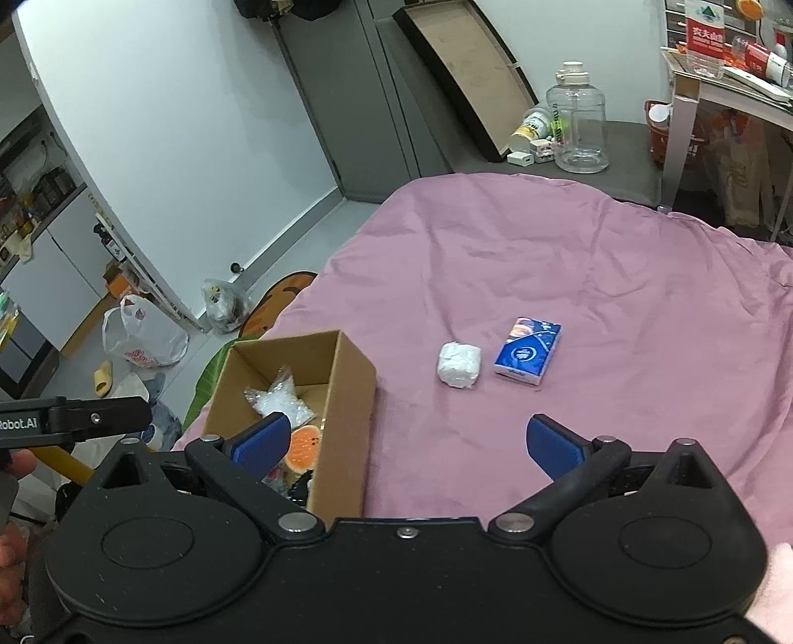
the white crumpled paper wad breadth (mm) ... 43
nearer of the matt pink cloth bedspread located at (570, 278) and the white crumpled paper wad ... white crumpled paper wad
dist the shiny blue tissue pack located at (527, 358) to the matt pink cloth bedspread (mm) ... 142
